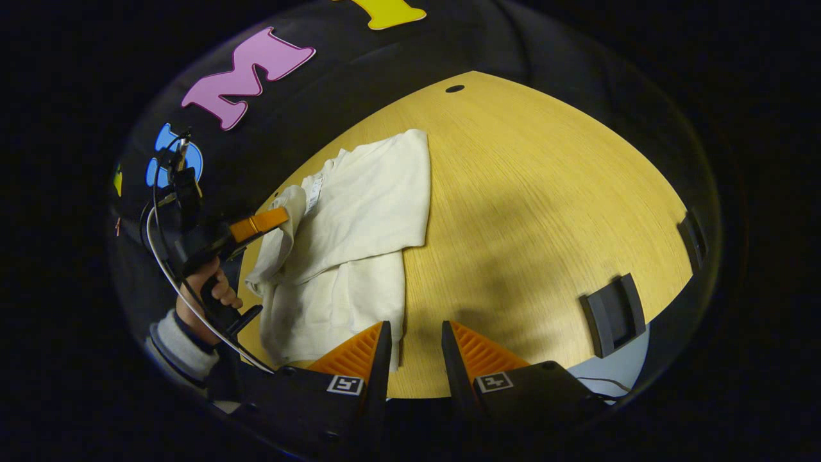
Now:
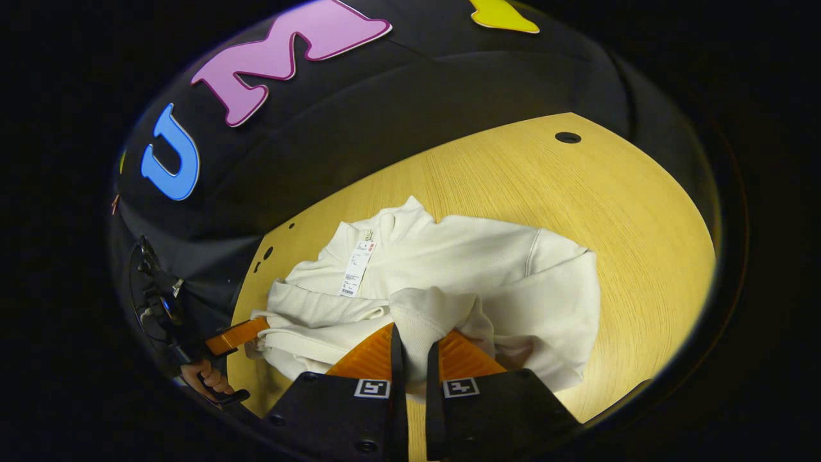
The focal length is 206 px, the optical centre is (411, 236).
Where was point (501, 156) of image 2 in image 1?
[398, 113]
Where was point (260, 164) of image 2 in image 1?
[249, 152]
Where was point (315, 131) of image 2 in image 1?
[282, 124]
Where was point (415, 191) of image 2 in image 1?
[347, 146]
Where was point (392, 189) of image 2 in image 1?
[335, 149]
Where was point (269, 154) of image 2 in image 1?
[254, 145]
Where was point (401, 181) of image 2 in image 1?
[340, 143]
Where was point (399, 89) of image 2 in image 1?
[327, 89]
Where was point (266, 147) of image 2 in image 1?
[252, 140]
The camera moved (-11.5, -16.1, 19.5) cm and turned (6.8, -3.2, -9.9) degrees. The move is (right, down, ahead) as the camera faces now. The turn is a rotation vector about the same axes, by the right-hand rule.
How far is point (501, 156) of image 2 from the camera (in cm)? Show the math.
Match in image 1: (398, 113)
Lens distortion: too large to triangulate
Depth by eye ≈ 32.9 cm
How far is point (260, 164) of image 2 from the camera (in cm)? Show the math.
Match in image 1: (249, 152)
Lens distortion: too large to triangulate
Depth by eye ≈ 36.4 cm
